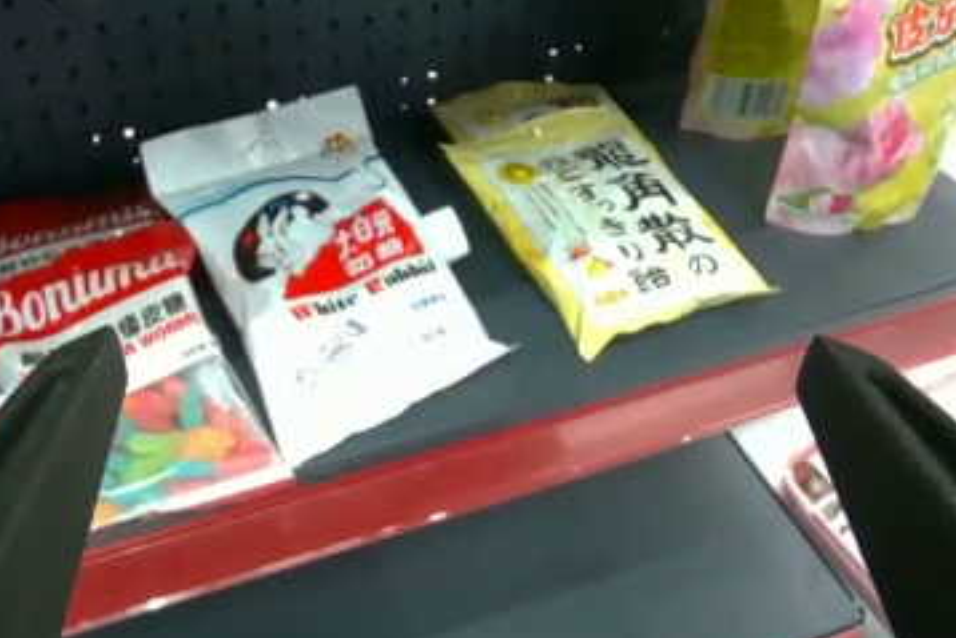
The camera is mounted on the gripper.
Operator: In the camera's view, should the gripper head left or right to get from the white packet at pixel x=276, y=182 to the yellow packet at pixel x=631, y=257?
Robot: right
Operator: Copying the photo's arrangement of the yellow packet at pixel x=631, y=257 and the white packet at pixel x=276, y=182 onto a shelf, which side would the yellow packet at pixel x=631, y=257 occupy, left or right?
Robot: right
